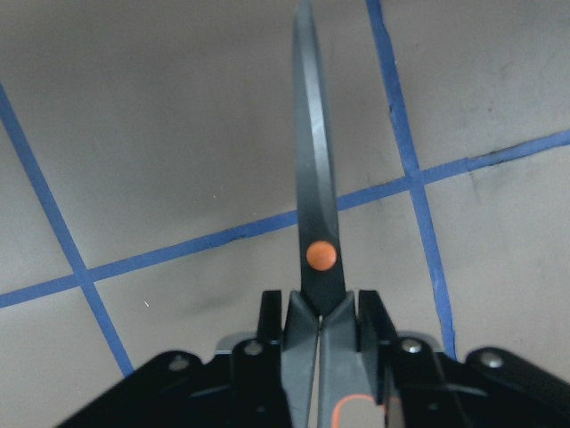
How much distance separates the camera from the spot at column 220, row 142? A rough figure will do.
Approx. 11 inches.

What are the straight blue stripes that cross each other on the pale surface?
Lines marking a grid

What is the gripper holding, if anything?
A pair of scissors

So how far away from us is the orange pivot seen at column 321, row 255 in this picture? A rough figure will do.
Approx. 6 inches.

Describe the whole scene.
A black gripper at the bottom of the view holds a pair of closed scissors with grey blades pointing up the picture and a round orange pivot. Behind them is a plain greyish surface crossed by blue lines that form a grid. Nothing else is lying on the part of the surface that can be seen.

